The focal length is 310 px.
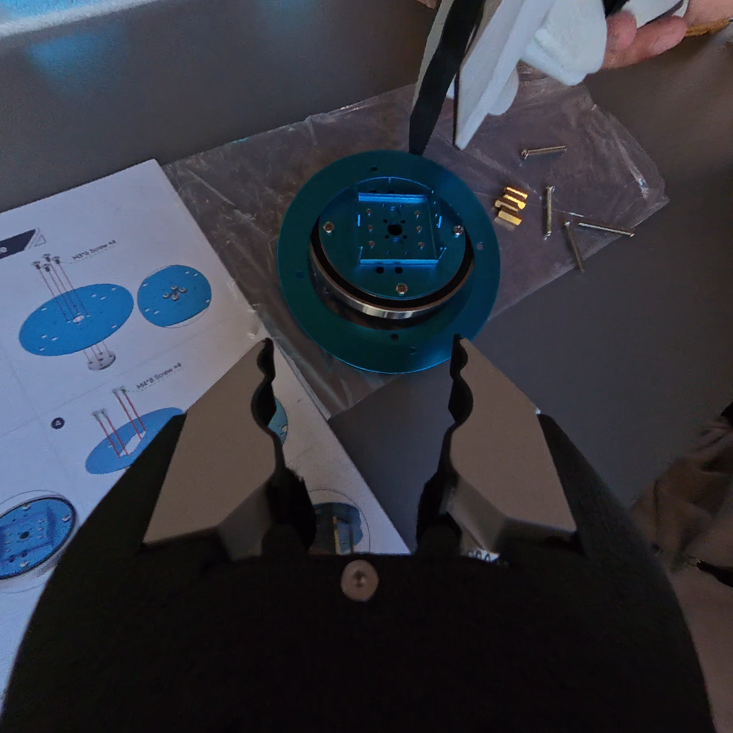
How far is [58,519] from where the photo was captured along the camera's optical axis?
0.431 ft

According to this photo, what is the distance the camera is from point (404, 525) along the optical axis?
0.149 metres

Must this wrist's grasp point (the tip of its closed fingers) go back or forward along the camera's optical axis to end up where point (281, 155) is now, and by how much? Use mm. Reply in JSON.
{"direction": "forward", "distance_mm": 42}

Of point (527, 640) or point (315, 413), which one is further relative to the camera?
point (315, 413)

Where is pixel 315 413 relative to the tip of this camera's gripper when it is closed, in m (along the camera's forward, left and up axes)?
(0.005, 0.026, -0.039)

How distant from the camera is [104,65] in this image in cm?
19.4

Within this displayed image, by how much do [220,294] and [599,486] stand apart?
176 millimetres

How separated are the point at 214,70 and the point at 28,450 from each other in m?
0.248

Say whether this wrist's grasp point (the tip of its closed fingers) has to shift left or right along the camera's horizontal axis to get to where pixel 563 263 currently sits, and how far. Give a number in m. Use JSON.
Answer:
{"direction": "right", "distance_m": 0.129}

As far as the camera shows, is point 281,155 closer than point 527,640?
No

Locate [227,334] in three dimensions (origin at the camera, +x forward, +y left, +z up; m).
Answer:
(0.162, 0.073, 0.017)

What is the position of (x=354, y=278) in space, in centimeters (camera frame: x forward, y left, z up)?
(15.4, 0.6, 4.4)

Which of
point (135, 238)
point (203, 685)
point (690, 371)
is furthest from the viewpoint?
point (690, 371)

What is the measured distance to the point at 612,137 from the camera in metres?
0.236

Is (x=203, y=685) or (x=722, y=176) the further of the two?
(x=722, y=176)

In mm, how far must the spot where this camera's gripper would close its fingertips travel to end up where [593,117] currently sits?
266

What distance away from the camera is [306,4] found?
23.1 cm

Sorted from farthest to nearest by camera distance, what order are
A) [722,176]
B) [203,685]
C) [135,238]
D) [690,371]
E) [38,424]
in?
[722,176] → [690,371] → [135,238] → [38,424] → [203,685]

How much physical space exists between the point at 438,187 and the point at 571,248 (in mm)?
103

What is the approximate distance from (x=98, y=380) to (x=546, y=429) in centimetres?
18.9

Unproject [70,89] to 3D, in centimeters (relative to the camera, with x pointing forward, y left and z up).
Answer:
(18.6, 17.9, 16.8)

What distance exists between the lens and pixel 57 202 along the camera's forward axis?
0.549 feet

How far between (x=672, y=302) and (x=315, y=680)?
278mm

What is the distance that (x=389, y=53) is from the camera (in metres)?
0.229

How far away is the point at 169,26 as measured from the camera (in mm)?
209

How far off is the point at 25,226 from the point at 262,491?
20.9 centimetres

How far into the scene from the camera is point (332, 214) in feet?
0.535
